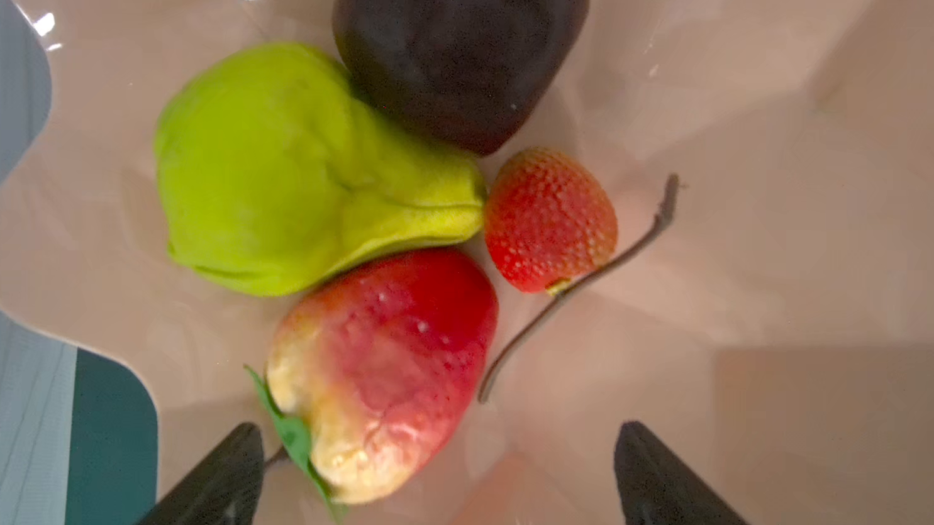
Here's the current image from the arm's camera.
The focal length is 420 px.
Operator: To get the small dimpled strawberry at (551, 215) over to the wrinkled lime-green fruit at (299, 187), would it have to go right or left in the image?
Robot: left
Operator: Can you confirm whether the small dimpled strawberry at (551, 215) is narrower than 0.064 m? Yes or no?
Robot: yes
